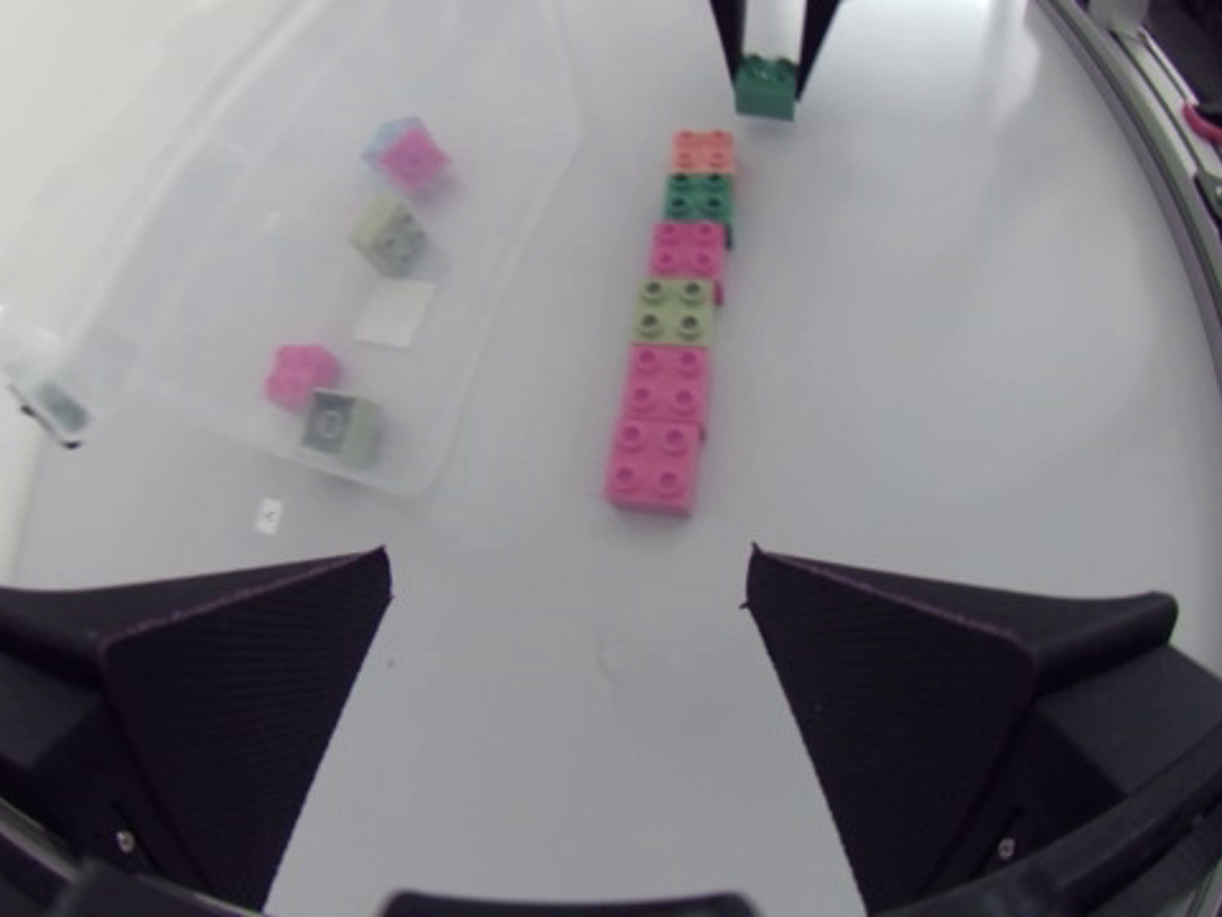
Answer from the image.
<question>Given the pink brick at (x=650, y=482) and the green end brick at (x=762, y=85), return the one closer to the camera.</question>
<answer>the pink brick</answer>
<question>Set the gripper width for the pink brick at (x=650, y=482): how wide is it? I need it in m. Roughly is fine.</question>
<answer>approx. 0.03 meters</answer>
